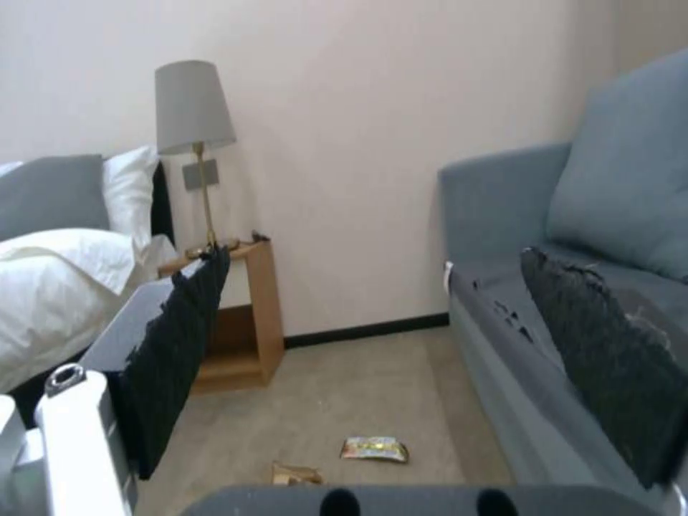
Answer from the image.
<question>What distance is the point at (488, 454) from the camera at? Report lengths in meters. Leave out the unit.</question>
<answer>0.9</answer>
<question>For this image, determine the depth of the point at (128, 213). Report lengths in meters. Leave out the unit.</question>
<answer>1.5</answer>
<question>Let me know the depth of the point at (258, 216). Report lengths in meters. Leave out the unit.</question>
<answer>1.7</answer>
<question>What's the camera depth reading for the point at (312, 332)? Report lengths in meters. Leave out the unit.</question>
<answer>1.8</answer>
